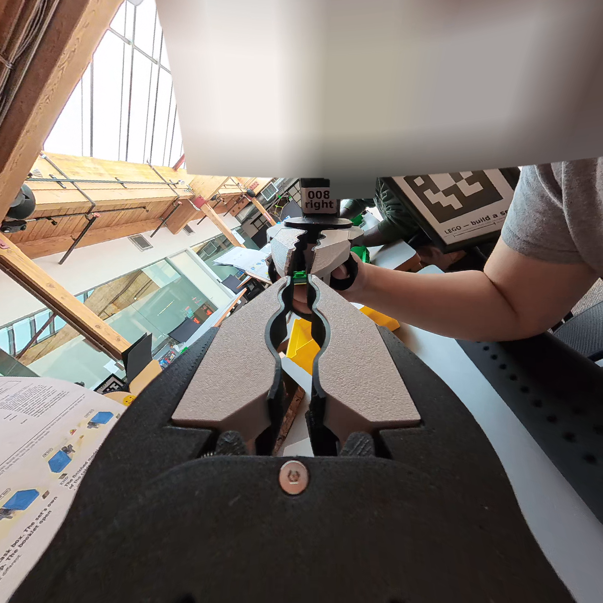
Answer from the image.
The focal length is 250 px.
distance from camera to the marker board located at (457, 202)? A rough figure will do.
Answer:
573 mm
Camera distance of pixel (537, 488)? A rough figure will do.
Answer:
252 mm
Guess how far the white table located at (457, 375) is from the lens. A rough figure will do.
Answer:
407 mm
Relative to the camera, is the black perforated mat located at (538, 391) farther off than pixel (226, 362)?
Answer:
yep
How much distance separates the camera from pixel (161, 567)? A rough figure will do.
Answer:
40 mm
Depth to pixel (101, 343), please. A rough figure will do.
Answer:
2834 mm
